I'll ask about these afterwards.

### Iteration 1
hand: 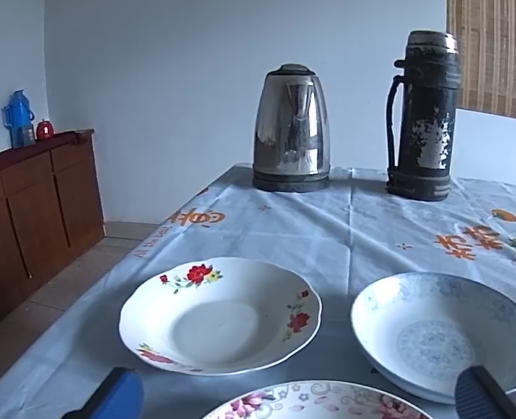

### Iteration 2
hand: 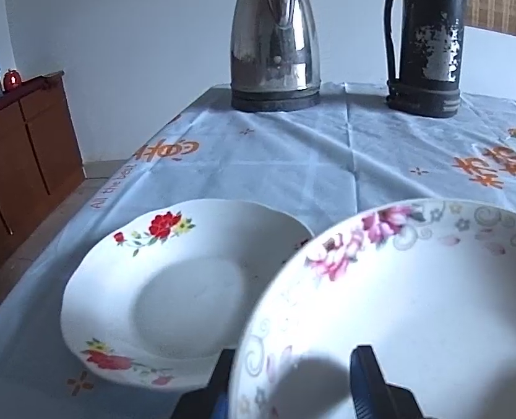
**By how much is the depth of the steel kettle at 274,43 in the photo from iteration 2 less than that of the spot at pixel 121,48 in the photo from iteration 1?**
1.55 m

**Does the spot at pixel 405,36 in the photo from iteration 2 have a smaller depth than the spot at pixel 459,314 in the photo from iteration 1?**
nope

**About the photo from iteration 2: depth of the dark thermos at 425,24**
0.51 m

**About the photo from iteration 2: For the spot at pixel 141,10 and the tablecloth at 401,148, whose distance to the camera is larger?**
the spot at pixel 141,10

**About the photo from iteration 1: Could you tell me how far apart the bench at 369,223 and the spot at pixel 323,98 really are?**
0.29 m

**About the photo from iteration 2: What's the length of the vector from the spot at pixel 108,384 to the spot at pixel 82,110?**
2.39 m

